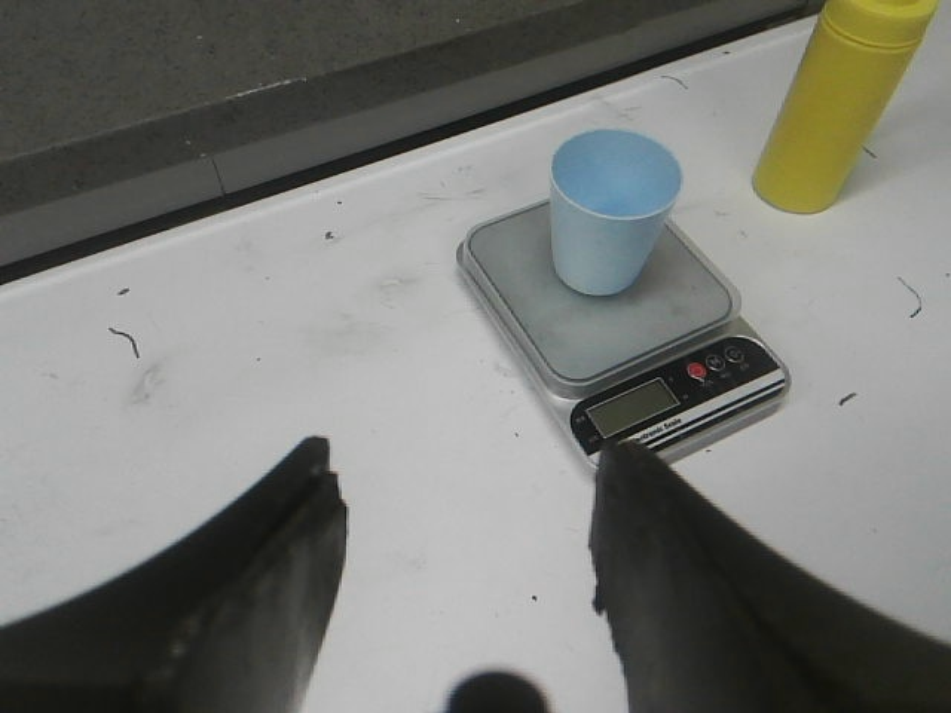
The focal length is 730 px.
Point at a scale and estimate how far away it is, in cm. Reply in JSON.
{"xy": [659, 364], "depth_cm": 45.2}
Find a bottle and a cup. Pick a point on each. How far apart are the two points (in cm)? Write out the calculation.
Bottle: pixel (864, 43), depth ≈ 43.8 cm
Cup: pixel (615, 178), depth ≈ 44.3 cm
Gap in the image plane ≈ 16.6 cm
Depth gap = 44.3 − 43.8 = 0.5 cm
Straight-line distance = √(gap in the image plane² + depth gap²) = √(16.6² + 0.5²) = 16.6 cm
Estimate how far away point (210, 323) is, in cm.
49.6
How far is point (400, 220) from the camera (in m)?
0.557
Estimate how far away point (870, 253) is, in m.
0.541
